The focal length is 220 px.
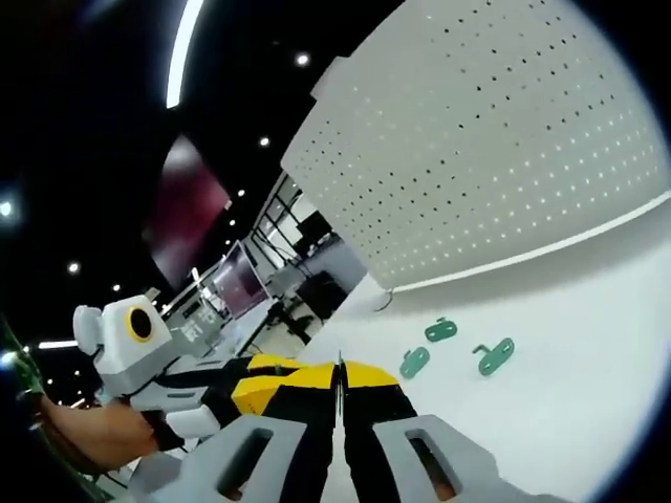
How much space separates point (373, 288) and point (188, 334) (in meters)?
6.31

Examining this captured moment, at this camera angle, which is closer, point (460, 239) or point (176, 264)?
point (460, 239)

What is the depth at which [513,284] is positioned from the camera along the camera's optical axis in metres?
0.23

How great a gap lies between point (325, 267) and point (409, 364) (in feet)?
7.73

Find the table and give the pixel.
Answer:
(587, 313)

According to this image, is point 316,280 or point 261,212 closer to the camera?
point 316,280

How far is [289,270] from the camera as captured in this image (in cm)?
485.2

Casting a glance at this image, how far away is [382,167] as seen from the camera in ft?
1.00

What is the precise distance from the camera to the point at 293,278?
4858mm

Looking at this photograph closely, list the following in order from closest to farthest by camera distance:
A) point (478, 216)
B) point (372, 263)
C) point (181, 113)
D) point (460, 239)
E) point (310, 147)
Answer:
point (478, 216)
point (460, 239)
point (310, 147)
point (372, 263)
point (181, 113)

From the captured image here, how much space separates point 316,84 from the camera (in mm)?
2280

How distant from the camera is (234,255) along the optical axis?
732 millimetres

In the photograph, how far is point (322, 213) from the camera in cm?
45.0

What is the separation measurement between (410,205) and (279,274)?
491.8cm

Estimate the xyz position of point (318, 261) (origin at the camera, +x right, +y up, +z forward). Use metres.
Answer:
(-0.249, -0.028, 2.590)

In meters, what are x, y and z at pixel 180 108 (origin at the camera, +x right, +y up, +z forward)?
(-1.770, 1.684, 1.546)

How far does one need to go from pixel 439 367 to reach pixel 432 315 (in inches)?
4.09

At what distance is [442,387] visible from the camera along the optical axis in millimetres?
190

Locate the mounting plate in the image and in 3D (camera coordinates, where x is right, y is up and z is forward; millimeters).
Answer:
(493,137), at (178, 141, 181)
